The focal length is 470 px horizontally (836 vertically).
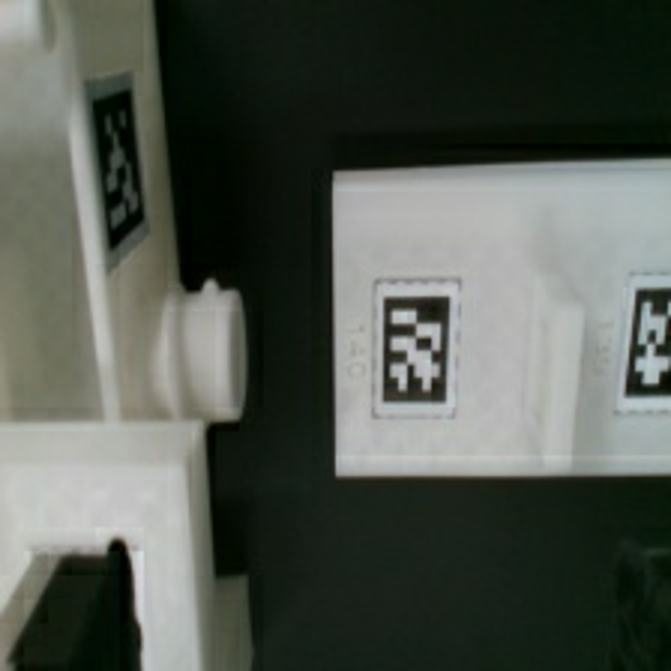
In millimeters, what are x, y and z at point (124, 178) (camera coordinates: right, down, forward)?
(-54, -21, 119)

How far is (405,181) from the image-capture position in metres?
0.137

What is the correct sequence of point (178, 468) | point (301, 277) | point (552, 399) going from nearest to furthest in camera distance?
point (178, 468), point (552, 399), point (301, 277)

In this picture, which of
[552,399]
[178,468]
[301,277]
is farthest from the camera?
[301,277]

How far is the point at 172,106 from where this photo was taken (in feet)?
0.470

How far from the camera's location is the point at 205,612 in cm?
11.3

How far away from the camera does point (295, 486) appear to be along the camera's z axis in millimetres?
167

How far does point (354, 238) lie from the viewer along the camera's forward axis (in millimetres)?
139

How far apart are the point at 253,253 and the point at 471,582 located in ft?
0.338

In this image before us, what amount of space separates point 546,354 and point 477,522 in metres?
0.053

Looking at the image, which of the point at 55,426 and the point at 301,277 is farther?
the point at 301,277

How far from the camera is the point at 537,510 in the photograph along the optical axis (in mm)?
167

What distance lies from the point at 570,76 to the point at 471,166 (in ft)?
0.102

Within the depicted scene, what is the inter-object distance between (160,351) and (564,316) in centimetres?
10.4

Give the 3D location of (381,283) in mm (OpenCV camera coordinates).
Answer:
(12, -8, 141)

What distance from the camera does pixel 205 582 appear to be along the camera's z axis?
0.113 meters

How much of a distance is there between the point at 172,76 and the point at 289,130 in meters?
0.036

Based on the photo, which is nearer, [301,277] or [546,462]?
[546,462]

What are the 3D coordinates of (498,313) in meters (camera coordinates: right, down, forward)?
(0.047, -0.003, 0.141)

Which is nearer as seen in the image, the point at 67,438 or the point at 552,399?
the point at 67,438

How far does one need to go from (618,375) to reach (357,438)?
0.080 metres

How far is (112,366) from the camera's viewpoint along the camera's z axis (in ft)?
0.368

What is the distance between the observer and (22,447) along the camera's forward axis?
0.102 m
